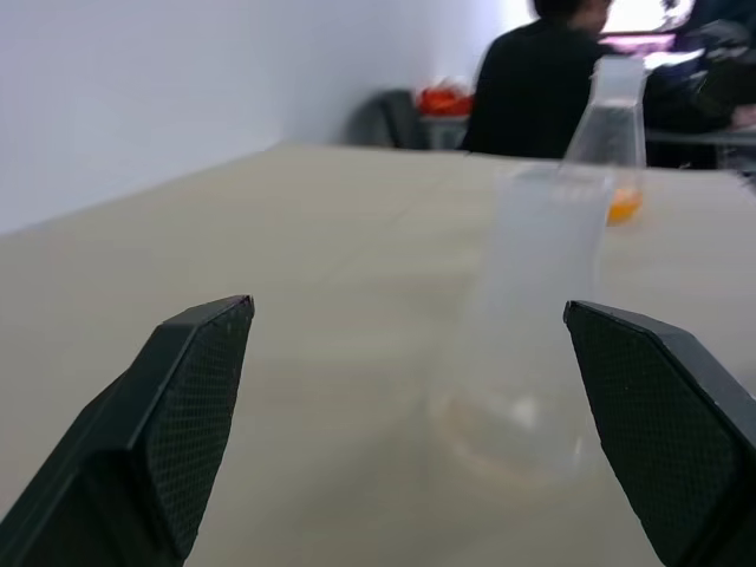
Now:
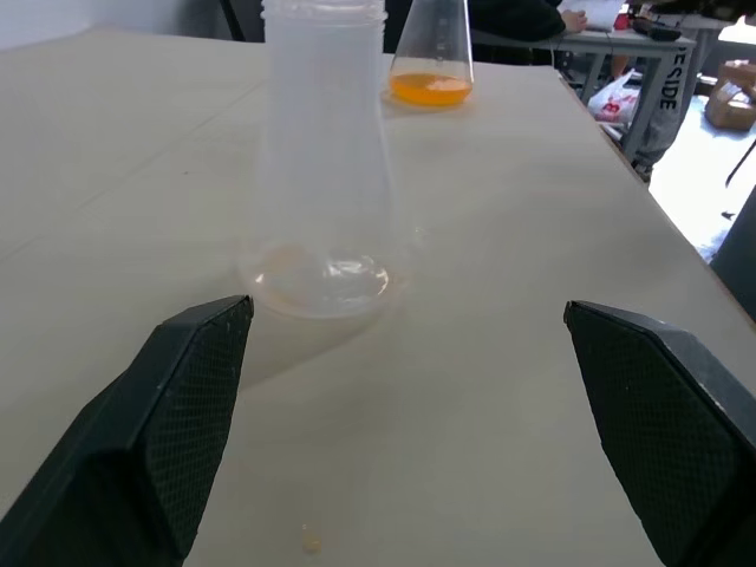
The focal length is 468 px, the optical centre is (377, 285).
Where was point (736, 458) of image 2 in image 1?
on the gripper
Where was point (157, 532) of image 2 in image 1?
on the gripper
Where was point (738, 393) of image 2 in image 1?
on the gripper
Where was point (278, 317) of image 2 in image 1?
[474, 417]
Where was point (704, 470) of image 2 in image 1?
on the gripper
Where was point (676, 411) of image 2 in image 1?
on the gripper
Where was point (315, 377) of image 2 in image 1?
[515, 487]
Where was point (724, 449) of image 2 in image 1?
on the gripper
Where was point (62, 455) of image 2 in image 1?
on the gripper
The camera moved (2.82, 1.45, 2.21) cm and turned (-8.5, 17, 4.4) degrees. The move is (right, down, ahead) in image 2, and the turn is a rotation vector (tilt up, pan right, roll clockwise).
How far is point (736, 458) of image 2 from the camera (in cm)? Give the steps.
In image 1: it moves with the camera, so can't triangulate
Depth ≈ 5.7 cm
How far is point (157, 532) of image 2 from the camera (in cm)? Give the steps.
In image 1: it moves with the camera, so can't triangulate
Depth ≈ 6.2 cm
